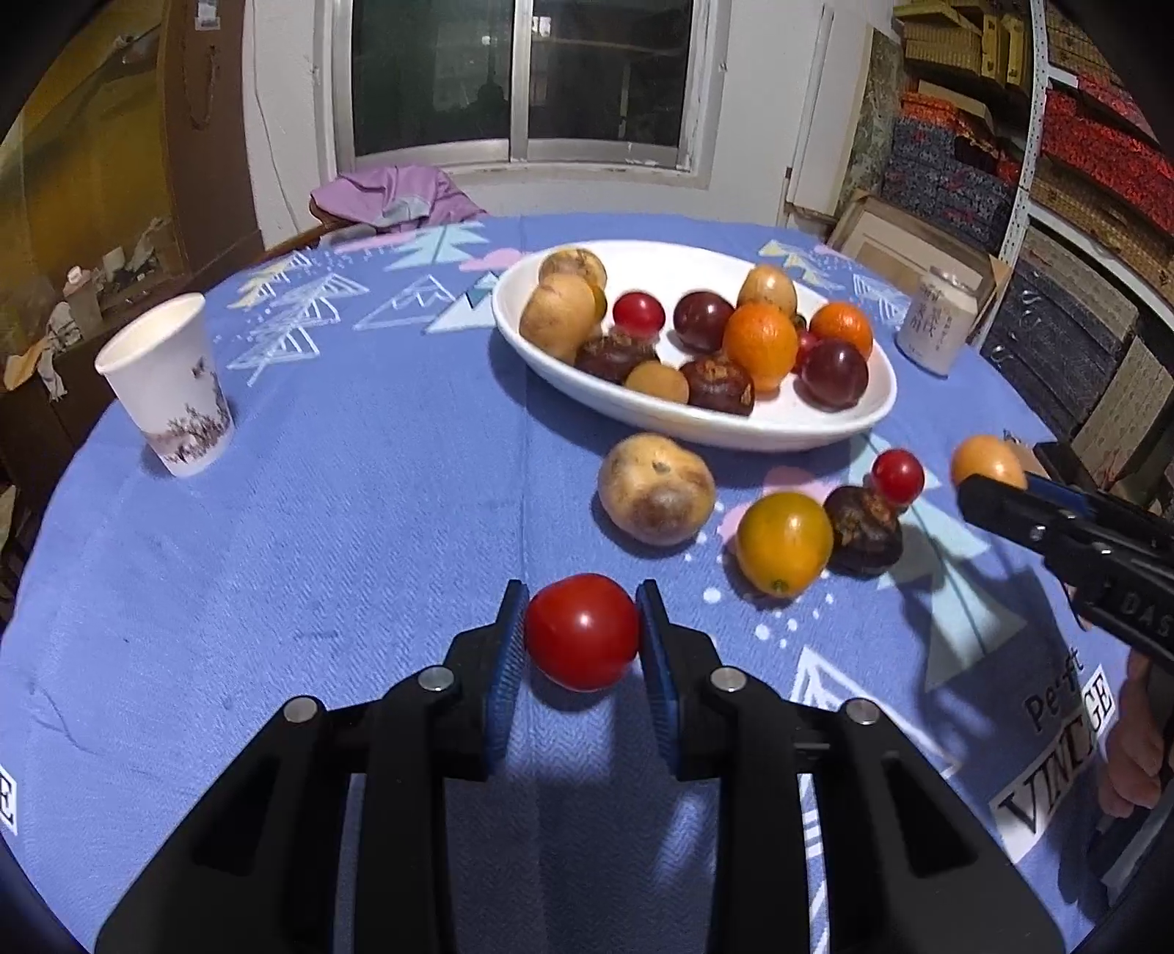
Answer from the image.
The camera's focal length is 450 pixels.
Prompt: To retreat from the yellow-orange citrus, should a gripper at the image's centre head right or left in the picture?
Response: left

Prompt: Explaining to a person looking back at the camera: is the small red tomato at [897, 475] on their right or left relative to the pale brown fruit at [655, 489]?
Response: left

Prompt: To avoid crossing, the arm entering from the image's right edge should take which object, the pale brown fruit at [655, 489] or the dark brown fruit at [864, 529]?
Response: the dark brown fruit

